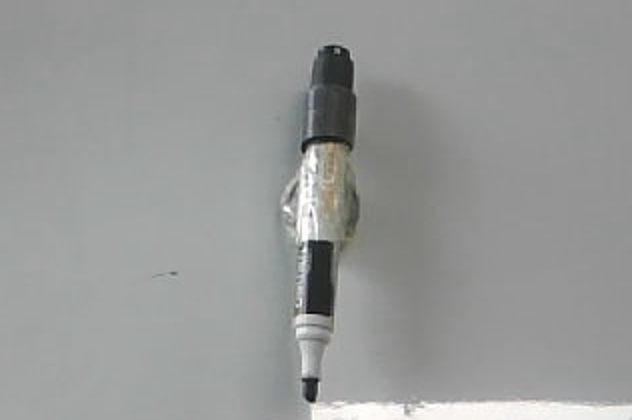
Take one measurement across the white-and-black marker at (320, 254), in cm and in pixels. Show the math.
Physical size ~ 12.3 cm
Edge pixels: (320, 49), (320, 373)
Size in the image = 373 - 49 = 324 px
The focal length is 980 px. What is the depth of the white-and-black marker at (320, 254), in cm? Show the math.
Depth = focal length * physical size / size in the image = 980 * 12.3 / 324 = 37.2 cm
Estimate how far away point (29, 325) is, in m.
0.370
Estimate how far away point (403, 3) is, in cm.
39.5
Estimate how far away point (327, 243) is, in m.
0.350
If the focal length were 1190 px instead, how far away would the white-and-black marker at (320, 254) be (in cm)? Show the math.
Depth = focal length * physical size / size in the image = 1190 * 12.3 / 324 = 45.2 cm
